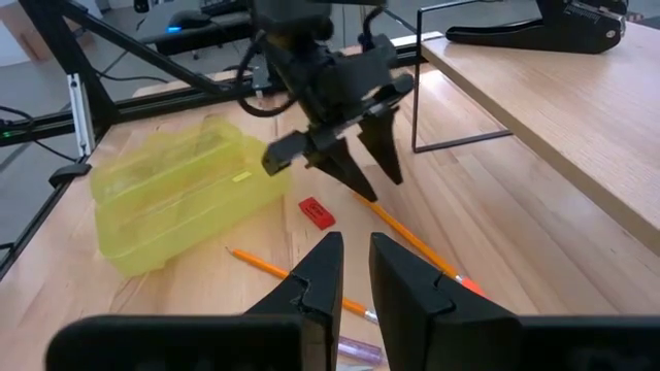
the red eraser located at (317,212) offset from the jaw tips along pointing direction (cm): 25.6
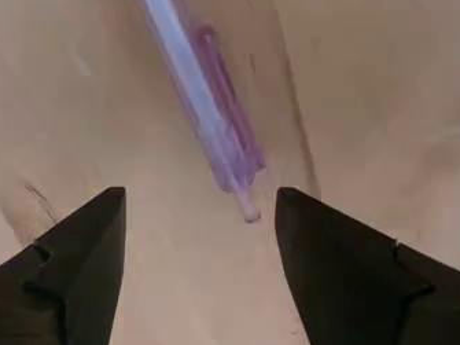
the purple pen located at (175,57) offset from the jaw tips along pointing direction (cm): 1.1
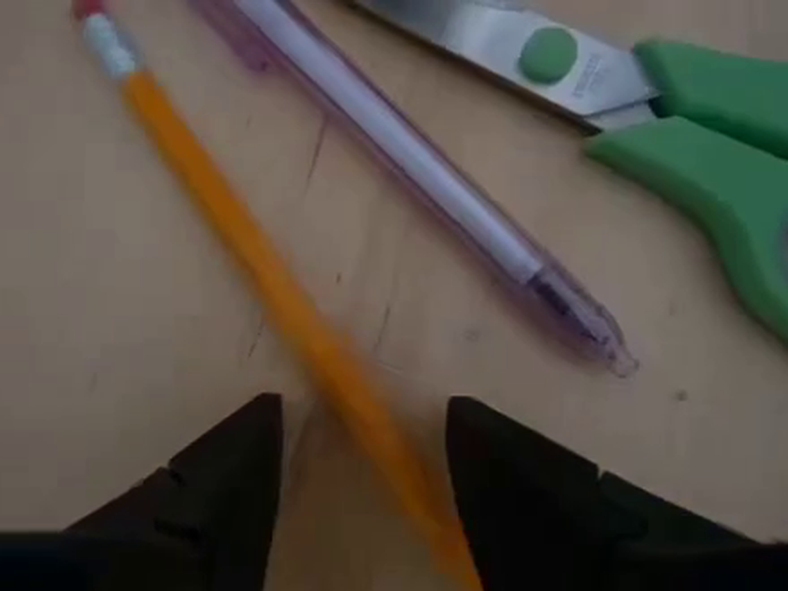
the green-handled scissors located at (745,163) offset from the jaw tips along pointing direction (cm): 2.2
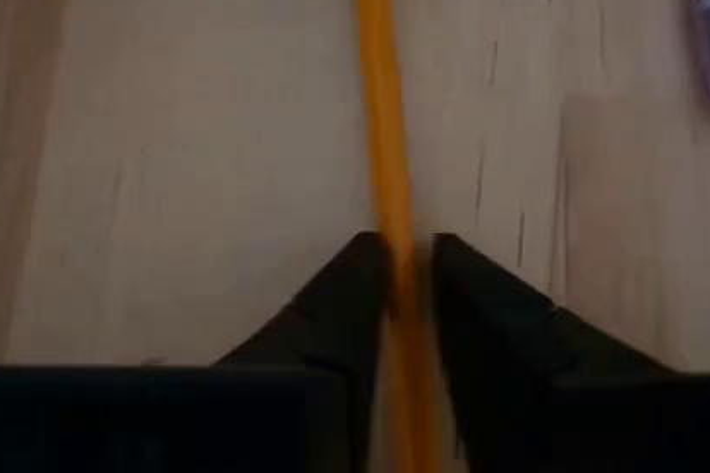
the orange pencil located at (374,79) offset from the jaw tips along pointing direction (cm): 1.6
